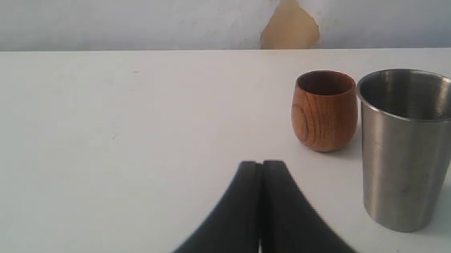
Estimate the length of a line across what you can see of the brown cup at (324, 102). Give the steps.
True span ≈ 9.1 cm
Opposite edges: (324, 70), (324, 151)
Span in the image = 151 − 70 = 81 px
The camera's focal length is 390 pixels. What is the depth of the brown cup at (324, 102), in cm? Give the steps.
Depth = focal length × true span / span in the image = 390 × 9.1 / 81 = 43.8 cm
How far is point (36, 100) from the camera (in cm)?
57.5
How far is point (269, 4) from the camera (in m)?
0.716
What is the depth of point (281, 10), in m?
0.721
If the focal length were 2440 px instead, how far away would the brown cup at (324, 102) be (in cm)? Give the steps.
Depth = focal length × true span / span in the image = 2440 × 9.1 / 81 = 274.1 cm
